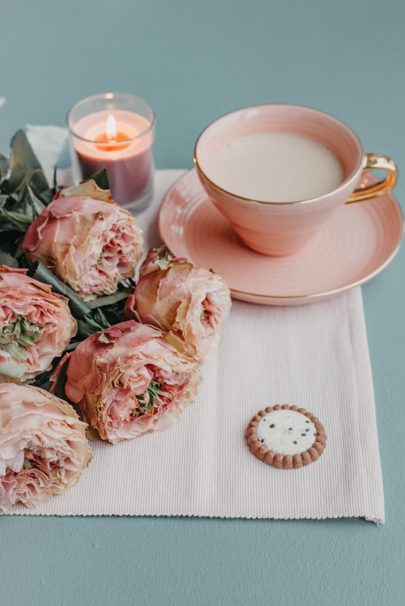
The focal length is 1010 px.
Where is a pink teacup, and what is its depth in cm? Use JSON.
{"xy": [299, 214], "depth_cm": 57.3}
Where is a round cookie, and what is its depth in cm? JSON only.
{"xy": [285, 437], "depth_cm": 53.4}
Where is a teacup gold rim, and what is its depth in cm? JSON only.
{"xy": [295, 201], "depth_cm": 57.1}
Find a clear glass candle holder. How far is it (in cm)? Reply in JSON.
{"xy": [115, 145], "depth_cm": 64.7}
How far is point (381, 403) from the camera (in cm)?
56.2
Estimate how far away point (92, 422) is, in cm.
50.2
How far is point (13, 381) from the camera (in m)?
0.494
